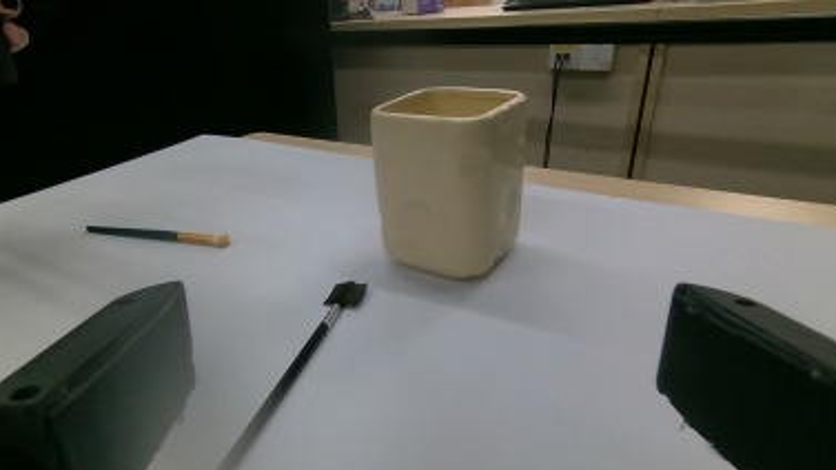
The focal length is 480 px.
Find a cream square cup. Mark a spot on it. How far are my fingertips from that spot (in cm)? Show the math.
Where the fingertips would meet: at (418, 292), depth ~ 11.2 cm
Cream square cup: at (449, 129), depth ~ 27.1 cm
Forward = object depth - fingertip depth = 27.1 - 11.2 = 15.9 cm
Right of the fingertips ~ 3.0 cm
Down from the fingertips ~ -8.2 cm
Total distance = sqrt(forward**2 + right**2 + down**2) = sqrt(15.9**2 + 3.0**2 + (-8.2)**2) = 18.1 cm
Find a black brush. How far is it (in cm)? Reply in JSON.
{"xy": [347, 293], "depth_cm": 31.9}
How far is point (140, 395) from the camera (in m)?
0.072
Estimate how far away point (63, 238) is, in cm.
44.4
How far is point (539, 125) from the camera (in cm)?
151.6
